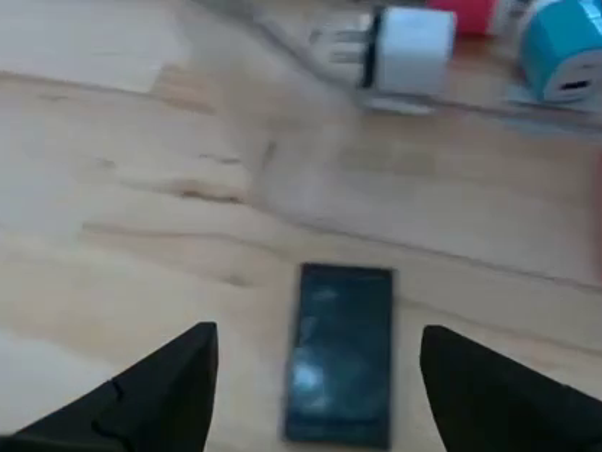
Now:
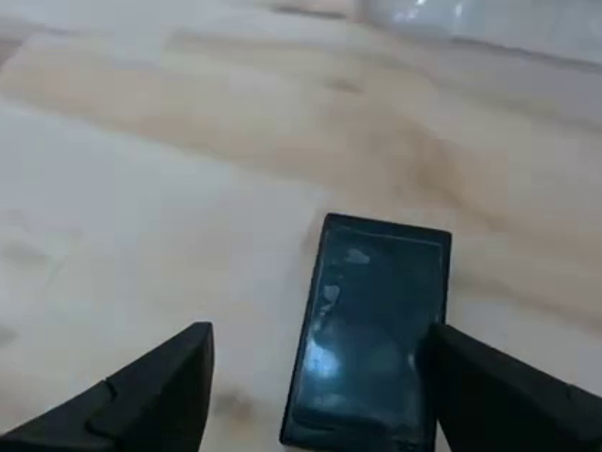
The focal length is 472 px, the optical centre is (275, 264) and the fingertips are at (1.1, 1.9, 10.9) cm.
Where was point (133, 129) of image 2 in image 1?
[47, 336]
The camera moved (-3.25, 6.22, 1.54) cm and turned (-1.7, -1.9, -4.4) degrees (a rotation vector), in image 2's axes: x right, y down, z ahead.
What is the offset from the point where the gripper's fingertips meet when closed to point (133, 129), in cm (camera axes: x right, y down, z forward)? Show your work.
Same point in image 1: (47, 336)
Lens distortion: small
With the camera's turn undone = (47, 336) rotated by (1.7, 1.9, 4.4) degrees = (63, 304)
Parallax in y = 304 - 129 = 175 px
Pixels from centre = 304 - 264 = 40 px
Depth = (focal length × move down - pixels from centre × move ahead) / parallax = (472 × 6.22 - 40 × 1.54) / 175 = (2935.84 - 61.6) / 175 = 2874.24 / 175 = 16.4 cm
Right of the camera = (x - centre x) × depth / focal length = (133 - 275) × 16.4 / 472 = -4.9 cm
Down from the camera = (y - centre y) × depth / focal length = (129 - 264) × 16.4 / 472 = -4.7 cm
Offset = (right, down, depth) - fingertips = (-4.9, -4.7, 16.4) - (1.1, 1.9, 10.9) = (-6.0, -6.6, 5.5) cm
Between the fingers? no
